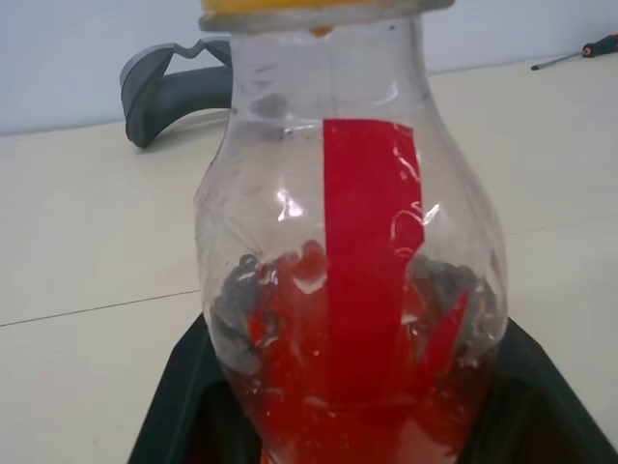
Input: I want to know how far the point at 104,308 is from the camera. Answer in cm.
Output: 24.4 centimeters.
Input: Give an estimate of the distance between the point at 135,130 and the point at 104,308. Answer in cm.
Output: 22.4 centimeters.
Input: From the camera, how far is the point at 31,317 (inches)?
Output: 9.6 inches.
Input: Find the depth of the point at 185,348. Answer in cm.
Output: 7.0 centimeters.
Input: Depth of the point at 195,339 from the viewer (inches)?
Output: 2.8 inches.
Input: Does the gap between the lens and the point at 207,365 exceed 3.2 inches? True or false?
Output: False.
